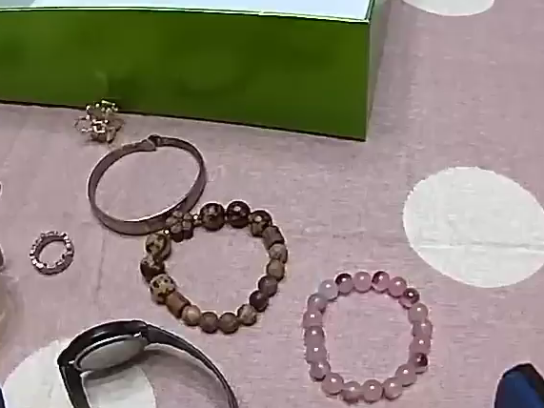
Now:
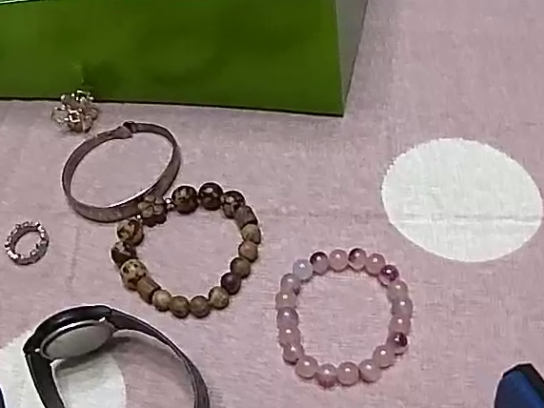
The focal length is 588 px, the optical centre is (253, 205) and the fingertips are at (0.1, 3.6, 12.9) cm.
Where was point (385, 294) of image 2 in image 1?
[406, 315]
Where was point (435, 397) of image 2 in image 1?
out of view
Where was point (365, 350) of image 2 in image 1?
[388, 368]
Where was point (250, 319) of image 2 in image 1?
[277, 336]
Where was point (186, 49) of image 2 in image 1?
[213, 66]
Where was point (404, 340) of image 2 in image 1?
[424, 360]
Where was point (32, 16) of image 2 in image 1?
[57, 24]
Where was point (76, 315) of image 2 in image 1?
[113, 329]
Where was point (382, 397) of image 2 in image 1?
out of view
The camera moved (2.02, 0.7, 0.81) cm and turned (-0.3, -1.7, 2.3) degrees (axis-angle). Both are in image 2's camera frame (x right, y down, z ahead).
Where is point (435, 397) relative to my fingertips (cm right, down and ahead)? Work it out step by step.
Same point in image 1: out of view, so can't triangulate
Estimated depth ≈ 19.8 cm
Right of the camera ≈ 6.6 cm
Down from the camera ≈ 7.0 cm
From the fingertips = (right, down, depth) - fingertips = (6.6, 7.0, 19.8) - (0.1, 3.6, 12.9) = (6.5, 3.4, 6.9) cm
Between the fingers? no
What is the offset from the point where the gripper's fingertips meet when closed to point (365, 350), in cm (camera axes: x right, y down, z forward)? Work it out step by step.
Same point in image 1: (388, 368)
Lens distortion: small
Corrected for the turn = (388, 368) rotated by (0.3, 1.7, -2.3) degrees = (413, 360)
Shift in x = 413 - 365 = 48 px
Pixels from centre = 413 - 253 = 160 px
Depth = (focal length * move right - pixels from centre * move ahead) / shift = (588 * 2.02 - 160 * 0.81) / 48 = (1187.76 - 129.6) / 48 = 1058.16 / 48 = 22.0 cm
Right of the camera ≈ 4.4 cm
Down from the camera ≈ 5.6 cm
From the fingertips = (right, down, depth) - fingertips = (4.4, 5.6, 22.0) - (0.1, 3.6, 12.9) = (4.3, 2.0, 9.1) cm
Between the fingers? no
